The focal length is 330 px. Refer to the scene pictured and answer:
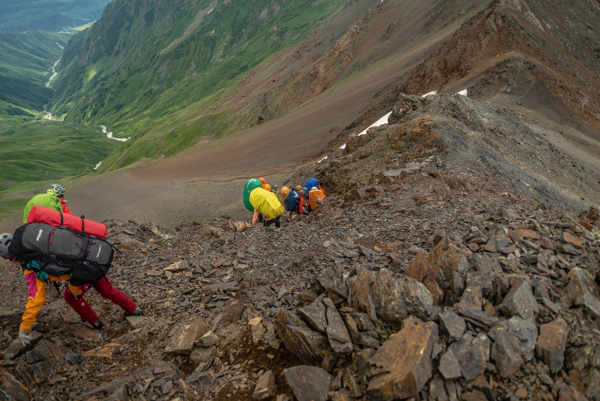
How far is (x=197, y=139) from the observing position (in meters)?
59.4

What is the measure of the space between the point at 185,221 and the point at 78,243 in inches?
657

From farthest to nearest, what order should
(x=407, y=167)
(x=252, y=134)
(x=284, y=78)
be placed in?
1. (x=284, y=78)
2. (x=252, y=134)
3. (x=407, y=167)

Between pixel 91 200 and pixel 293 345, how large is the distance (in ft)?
112

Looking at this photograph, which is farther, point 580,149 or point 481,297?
point 580,149

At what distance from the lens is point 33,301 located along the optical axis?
538 centimetres

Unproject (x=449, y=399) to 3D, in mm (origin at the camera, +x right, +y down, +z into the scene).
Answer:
(1552, 2060, 3454)

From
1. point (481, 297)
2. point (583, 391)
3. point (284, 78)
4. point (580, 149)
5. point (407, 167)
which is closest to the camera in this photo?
point (583, 391)

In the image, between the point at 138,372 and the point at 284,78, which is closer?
the point at 138,372

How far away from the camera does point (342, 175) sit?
54.2 feet

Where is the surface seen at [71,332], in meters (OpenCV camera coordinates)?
(-4.18, 2.42, 5.99)

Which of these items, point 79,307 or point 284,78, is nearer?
point 79,307

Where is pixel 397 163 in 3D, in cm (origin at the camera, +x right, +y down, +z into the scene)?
(423, -160, 1427)

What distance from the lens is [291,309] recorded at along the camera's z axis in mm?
5443

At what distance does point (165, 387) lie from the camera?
4447 mm

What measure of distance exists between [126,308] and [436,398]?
5707 mm

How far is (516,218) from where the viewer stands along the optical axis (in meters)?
7.00

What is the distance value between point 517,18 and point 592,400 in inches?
1358

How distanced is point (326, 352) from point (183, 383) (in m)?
2.01

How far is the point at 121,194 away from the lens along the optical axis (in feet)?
107

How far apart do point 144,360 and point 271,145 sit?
33.3 meters

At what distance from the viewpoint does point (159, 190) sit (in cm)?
3169

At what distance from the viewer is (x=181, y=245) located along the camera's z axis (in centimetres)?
1147
